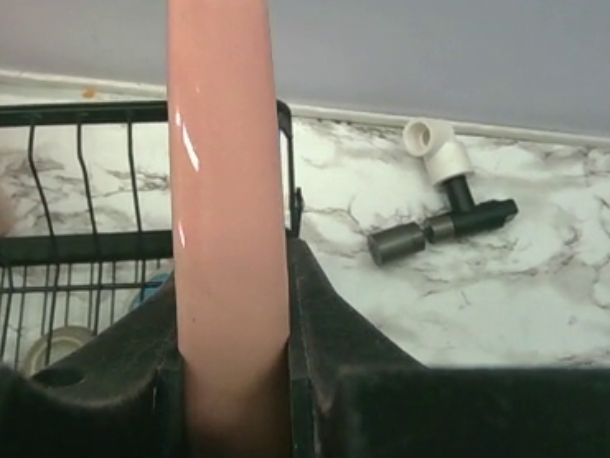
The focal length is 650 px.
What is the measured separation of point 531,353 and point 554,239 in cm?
10.2

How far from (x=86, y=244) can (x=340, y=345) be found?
1.479ft

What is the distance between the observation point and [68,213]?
0.553m

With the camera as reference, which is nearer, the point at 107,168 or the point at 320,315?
the point at 320,315

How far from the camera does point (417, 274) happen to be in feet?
1.791

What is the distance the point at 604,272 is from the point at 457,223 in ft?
0.430

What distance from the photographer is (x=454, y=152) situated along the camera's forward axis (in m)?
0.546

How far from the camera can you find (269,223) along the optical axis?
0.312 ft

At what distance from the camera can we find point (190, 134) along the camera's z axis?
0.094 meters

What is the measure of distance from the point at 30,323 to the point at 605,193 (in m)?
0.501

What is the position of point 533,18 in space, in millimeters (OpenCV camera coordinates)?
(174, -160, 485)

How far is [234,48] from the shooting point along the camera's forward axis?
9.8cm

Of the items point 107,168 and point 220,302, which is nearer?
point 220,302

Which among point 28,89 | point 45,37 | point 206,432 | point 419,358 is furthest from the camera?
point 28,89

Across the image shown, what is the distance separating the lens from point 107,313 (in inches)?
20.49

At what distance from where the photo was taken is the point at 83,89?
61.3cm

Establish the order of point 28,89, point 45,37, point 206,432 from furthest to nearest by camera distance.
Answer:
point 28,89, point 45,37, point 206,432

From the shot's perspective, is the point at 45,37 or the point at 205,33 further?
the point at 45,37

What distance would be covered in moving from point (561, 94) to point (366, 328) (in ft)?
1.755

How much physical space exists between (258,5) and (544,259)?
0.501 meters

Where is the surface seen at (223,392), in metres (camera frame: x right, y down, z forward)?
(-0.011, 0.022, 0.090)

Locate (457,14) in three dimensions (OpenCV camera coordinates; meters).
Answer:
(0.118, -0.166, 0.490)

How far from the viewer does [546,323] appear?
534 millimetres
